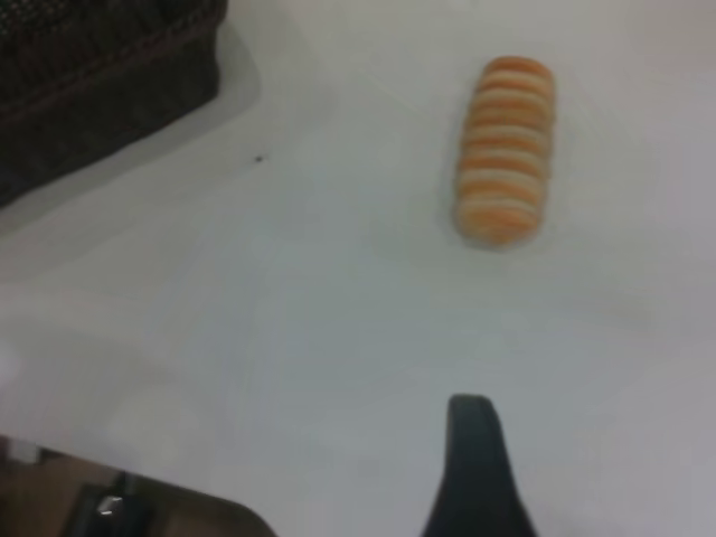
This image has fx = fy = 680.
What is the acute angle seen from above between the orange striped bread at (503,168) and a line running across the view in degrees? around 81°
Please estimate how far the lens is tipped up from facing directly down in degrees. around 24°
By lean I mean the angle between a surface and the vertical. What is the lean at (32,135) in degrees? around 8°
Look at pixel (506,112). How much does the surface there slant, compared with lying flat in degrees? around 9°
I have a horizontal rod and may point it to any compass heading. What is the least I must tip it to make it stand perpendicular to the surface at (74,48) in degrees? around 75°
